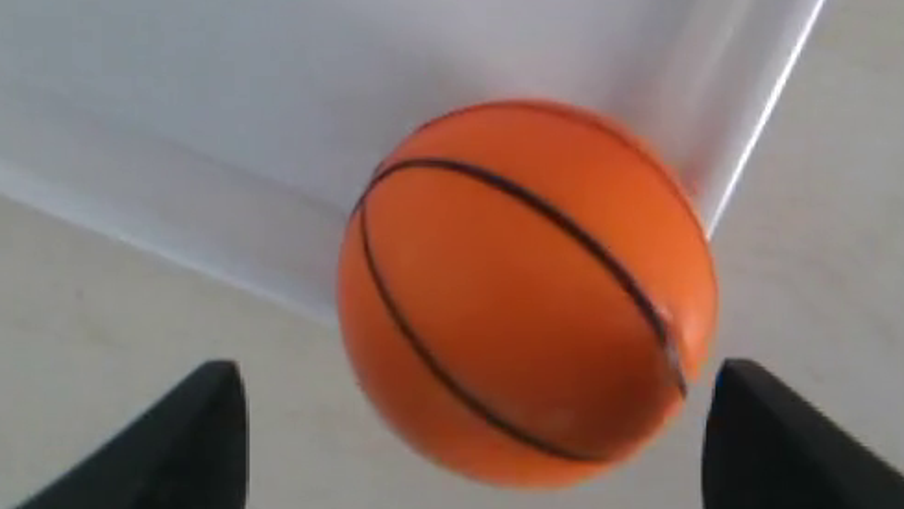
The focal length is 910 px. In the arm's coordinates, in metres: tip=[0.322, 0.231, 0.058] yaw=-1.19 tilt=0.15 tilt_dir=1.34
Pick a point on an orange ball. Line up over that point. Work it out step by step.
Orange ball: pixel (529, 278)
Where the gripper would land: (483, 412)
Gap right in the image ≈ 0.006 m
Gap up in the image ≈ 0.019 m
Image right, in the arm's axes = (cos(yaw), sin(yaw)) = (cos(-1.19), sin(-1.19)) = (0.372, -0.928)
Image up, in the arm's axes = (-sin(yaw), cos(yaw)) = (0.928, 0.372)
Move = gap right * image right + gap up * image up = 0.006 * (0.372, -0.928) + 0.019 * (0.928, 0.372) = (0.020, 0.001) m
Goal = tip + move = (0.322, 0.231) + (0.020, 0.001) = (0.342, 0.232) m
Distance to move = sqrt(0.020^2 + 0.001^2) = 0.02002 m
Lined up to begin with (within 0.02 m)? 0.02002 >= 0.02, so no
